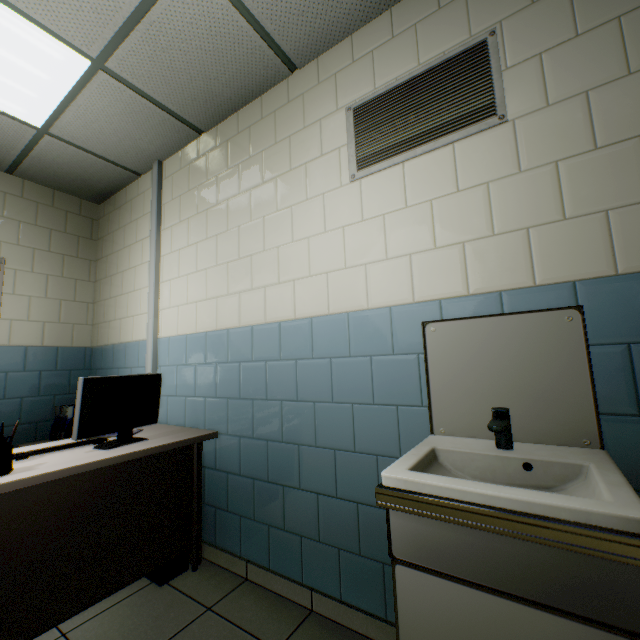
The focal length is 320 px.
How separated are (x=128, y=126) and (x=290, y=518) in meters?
3.16

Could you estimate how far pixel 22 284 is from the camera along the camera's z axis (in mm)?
3178

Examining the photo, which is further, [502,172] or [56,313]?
[56,313]

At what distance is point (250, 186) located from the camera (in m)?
2.34

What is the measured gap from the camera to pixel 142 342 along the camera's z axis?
2992 mm

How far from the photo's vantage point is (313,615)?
1695 mm

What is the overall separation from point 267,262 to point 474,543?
1.82m

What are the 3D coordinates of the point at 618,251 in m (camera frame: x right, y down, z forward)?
(1.10, -0.25, 1.17)

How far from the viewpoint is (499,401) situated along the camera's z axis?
133cm

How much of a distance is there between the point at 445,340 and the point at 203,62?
2.30 meters

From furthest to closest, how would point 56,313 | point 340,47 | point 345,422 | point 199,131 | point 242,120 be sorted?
point 56,313, point 199,131, point 242,120, point 340,47, point 345,422

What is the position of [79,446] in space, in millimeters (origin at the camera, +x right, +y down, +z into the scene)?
(-1442, 759, 1919)

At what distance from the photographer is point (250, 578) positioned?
78.2 inches

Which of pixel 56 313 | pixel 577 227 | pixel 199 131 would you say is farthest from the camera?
pixel 56 313

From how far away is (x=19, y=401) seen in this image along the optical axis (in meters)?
3.07

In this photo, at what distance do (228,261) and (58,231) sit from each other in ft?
8.06

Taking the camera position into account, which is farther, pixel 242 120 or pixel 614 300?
pixel 242 120

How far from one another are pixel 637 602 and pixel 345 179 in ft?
6.33

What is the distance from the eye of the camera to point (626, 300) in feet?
3.78

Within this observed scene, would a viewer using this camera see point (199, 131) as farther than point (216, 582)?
Yes

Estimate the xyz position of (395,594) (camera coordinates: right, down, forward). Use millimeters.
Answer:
(225, 817, 952)

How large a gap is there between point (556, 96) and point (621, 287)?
833 mm

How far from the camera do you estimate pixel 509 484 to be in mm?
1099
